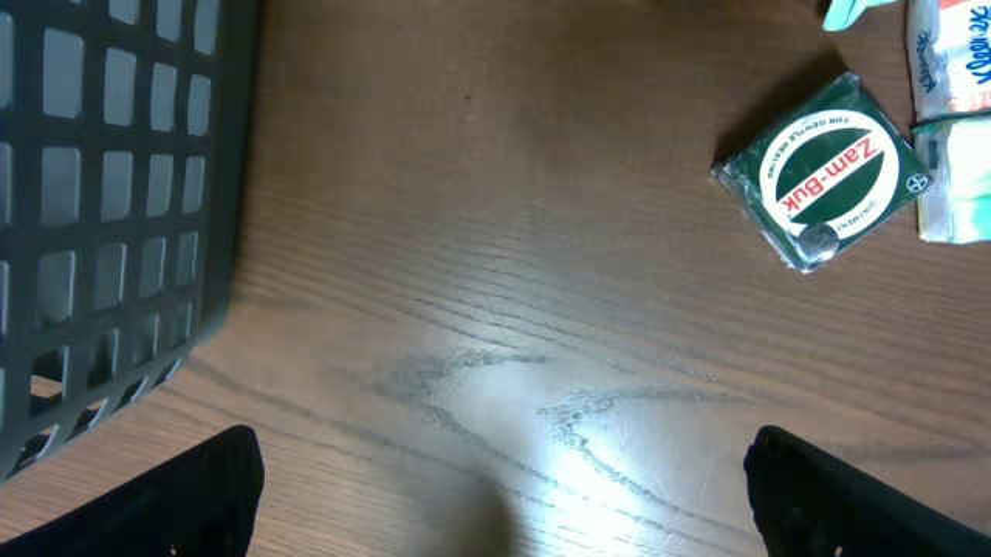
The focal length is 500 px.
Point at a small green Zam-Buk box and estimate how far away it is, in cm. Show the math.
Location: (827, 172)
Endpoints: (783, 119), (865, 233)
Size in the image = √((865 - 783)² + (233 - 119)²) = 140 px
Real size ≈ 6.1 cm
Depth = focal length · real size / size in the image = 500 · 6.1 / 140 = 21.8 cm
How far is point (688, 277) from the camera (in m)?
0.26
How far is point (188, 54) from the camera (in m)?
0.21
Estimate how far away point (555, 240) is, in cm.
26.4
